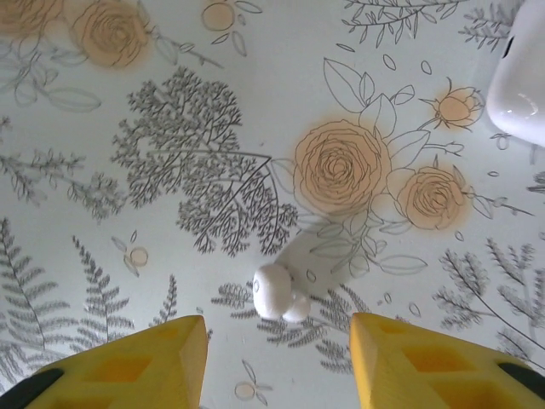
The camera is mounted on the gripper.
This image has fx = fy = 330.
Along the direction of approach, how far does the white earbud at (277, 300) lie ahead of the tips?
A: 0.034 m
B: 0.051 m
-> A: 0.034 m
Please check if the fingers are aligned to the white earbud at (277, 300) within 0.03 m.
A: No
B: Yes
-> B: Yes
